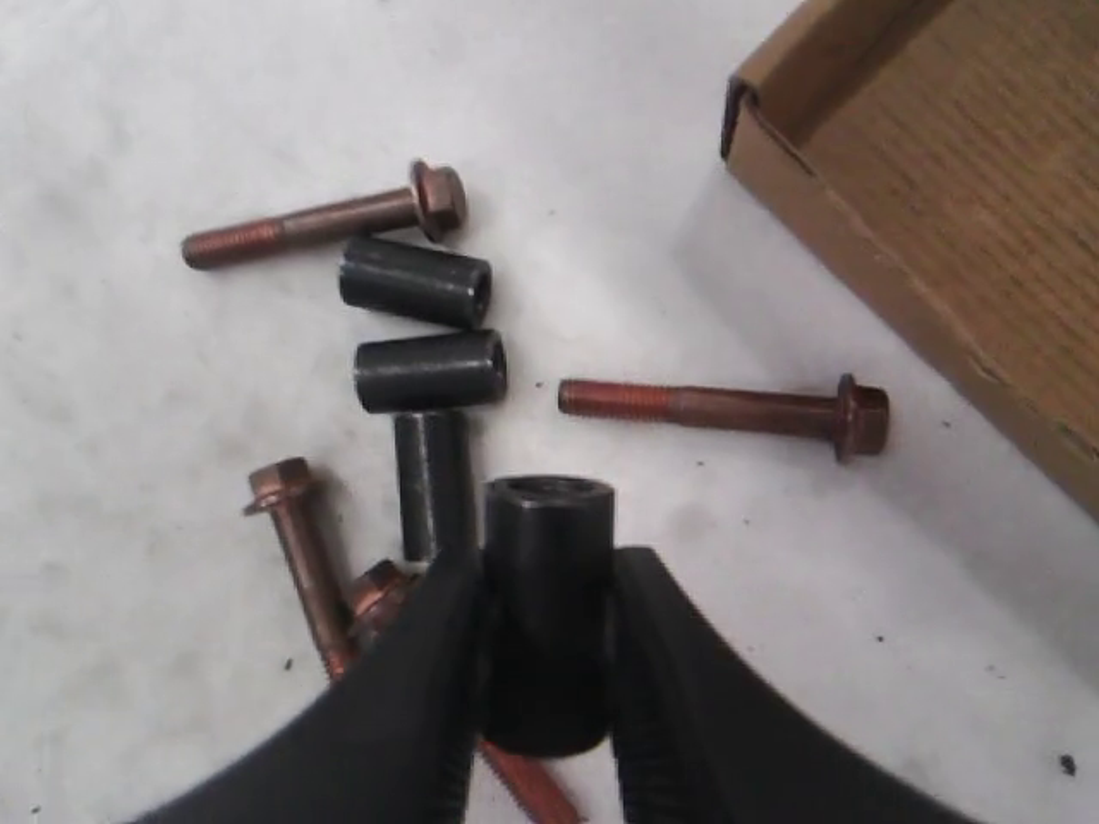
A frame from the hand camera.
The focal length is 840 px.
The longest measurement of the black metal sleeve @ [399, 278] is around 3.7 cm.
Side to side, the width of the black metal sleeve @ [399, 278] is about 1.7 cm.
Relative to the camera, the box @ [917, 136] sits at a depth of 20.5 cm.
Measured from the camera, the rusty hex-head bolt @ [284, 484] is 20.0 cm away.
